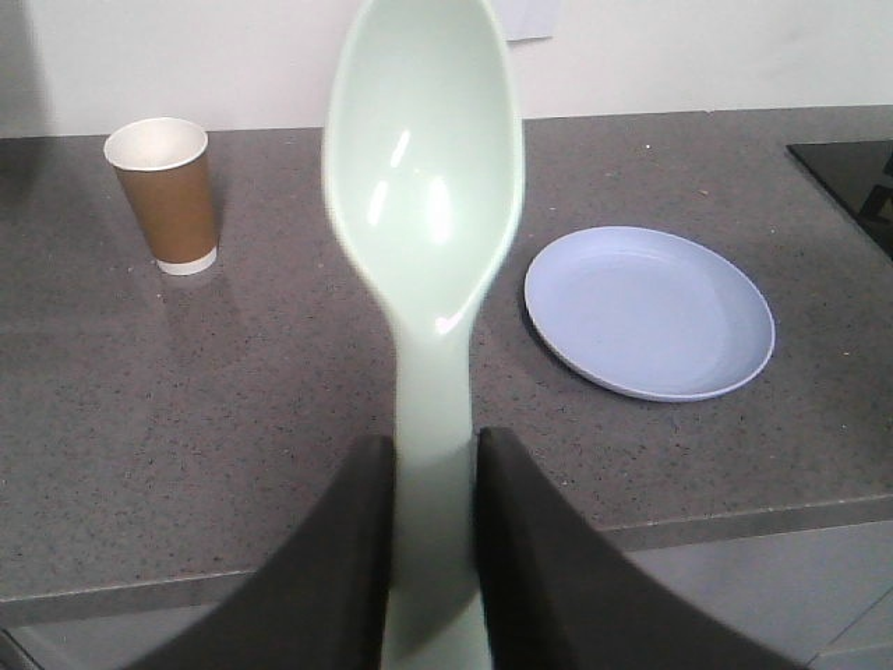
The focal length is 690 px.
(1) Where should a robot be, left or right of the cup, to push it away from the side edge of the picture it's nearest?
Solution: left
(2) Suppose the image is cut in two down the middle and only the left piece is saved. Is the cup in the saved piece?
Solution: yes
